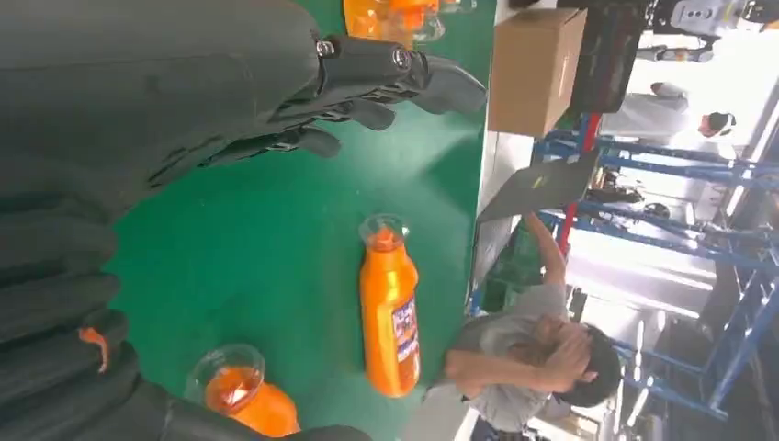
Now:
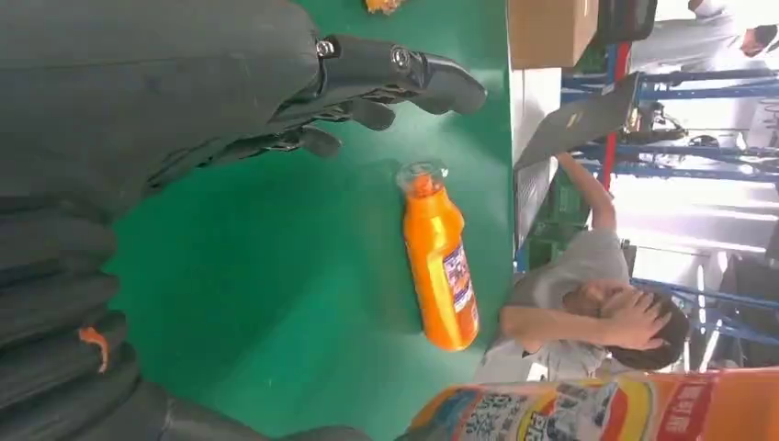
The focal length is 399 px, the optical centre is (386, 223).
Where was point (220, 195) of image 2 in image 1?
[184, 245]
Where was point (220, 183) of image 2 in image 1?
[186, 233]
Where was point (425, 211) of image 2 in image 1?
[383, 265]
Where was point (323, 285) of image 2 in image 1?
[272, 330]
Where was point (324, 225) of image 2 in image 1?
[282, 273]
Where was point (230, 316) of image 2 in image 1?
[174, 360]
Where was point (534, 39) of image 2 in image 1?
[510, 107]
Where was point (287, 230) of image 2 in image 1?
[245, 278]
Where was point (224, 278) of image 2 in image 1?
[174, 324]
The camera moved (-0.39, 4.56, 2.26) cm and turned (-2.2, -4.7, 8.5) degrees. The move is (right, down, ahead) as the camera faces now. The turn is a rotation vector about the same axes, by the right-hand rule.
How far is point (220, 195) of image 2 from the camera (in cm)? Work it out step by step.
In image 1: (184, 245)
Lens distortion: small
Corrected for the turn = (184, 245) rotated by (2.2, 4.7, -8.5) degrees = (228, 255)
Disparity in y = 255 - 195 = 60 px
Pixels from centre = 255 - 223 = 32 px
Depth = (focal length · move down - pixels from centre · move ahead) / disparity = (399 · 4.56 - 32 · 2.26) / 60 = (1819.44 - 72.32) / 60 = 1747.12 / 60 = 29.1 cm
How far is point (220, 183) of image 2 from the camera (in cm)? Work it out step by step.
In image 1: (186, 233)
Lens distortion: small
Corrected for the turn = (186, 233) rotated by (2.2, 4.7, -8.5) degrees = (228, 244)
Disparity in y = 244 - 183 = 61 px
Pixels from centre = 244 - 223 = 21 px
Depth = (focal length · move down - pixels from centre · move ahead) / disparity = (399 · 4.56 - 21 · 2.26) / 61 = (1819.44 - 47.46) / 61 = 1771.98 / 61 = 29.0 cm
